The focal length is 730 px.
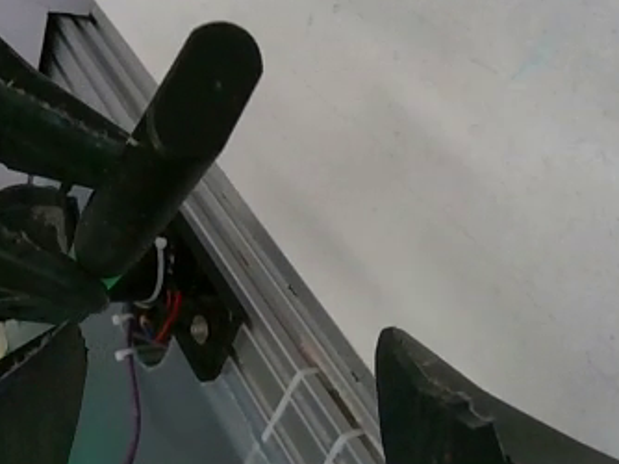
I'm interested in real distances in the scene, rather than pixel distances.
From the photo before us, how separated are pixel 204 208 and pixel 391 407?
15.23 inches

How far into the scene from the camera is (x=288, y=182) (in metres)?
0.422

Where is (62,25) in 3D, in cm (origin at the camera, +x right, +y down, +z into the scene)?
(-24.8, -20.6, 71.7)

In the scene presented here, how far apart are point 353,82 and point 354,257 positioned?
89 millimetres

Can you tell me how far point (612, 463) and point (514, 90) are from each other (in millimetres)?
238

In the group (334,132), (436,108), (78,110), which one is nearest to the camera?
(78,110)

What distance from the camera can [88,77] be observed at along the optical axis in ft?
2.193

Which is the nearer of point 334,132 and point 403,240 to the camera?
point 403,240

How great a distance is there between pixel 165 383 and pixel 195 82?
0.485 metres

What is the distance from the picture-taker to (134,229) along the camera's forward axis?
12.6 cm

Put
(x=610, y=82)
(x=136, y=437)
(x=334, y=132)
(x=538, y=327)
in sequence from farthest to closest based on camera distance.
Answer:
(x=136, y=437) > (x=334, y=132) > (x=538, y=327) > (x=610, y=82)

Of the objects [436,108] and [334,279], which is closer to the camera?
[436,108]

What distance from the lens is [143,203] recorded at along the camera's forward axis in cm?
11.3

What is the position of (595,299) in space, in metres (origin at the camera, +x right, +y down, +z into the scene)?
(0.106, 0.025, 0.275)

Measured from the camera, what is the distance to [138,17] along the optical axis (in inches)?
22.65

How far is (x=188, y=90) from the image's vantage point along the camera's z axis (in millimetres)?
99

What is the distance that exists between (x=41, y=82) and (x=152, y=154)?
0.083 metres

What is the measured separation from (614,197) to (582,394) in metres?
0.075

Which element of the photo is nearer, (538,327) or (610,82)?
(610,82)

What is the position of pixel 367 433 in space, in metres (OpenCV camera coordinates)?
(0.031, 0.107, 0.383)

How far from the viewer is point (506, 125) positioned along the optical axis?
30.5cm

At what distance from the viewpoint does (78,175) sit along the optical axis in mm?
182

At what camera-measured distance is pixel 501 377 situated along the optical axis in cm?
30.9
